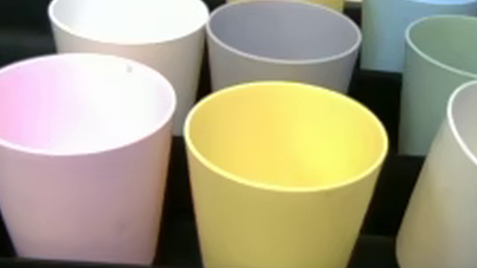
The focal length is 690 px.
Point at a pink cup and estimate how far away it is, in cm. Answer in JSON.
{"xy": [67, 111], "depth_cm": 28.3}
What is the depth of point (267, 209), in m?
0.236
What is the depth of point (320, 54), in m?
0.358
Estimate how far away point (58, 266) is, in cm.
25.1
